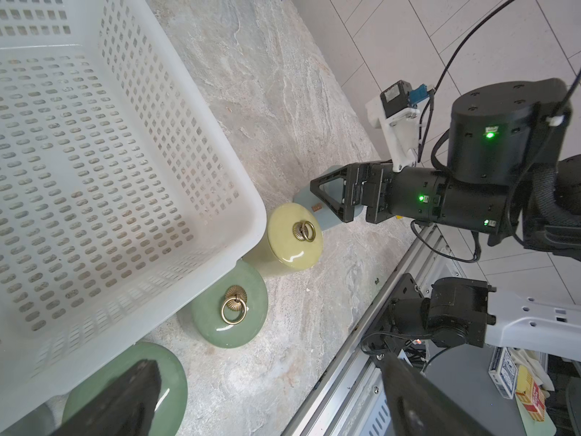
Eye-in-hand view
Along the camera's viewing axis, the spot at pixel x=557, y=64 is 45 cm out.
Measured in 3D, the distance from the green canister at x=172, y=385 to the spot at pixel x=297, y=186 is 32 cm.
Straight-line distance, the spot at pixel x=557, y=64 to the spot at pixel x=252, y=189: 56 cm.
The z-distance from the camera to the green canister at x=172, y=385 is 17 cm.
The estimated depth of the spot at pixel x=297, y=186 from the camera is 43 cm.
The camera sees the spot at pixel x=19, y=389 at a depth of 12 cm.
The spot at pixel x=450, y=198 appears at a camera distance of 26 cm.
